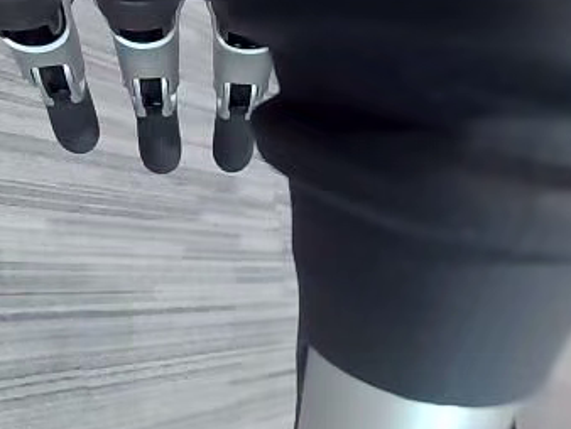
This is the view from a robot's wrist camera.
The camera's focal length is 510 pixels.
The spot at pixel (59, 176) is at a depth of 0.695 m.
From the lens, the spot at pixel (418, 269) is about 0.070 m away.
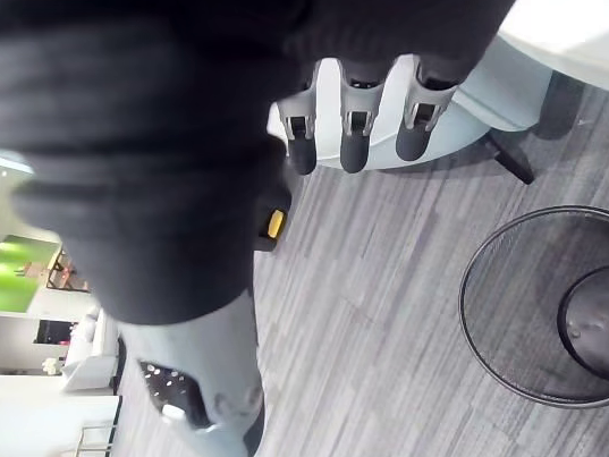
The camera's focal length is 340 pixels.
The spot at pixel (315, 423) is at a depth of 1.037 m.
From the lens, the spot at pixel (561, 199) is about 0.649 m away.
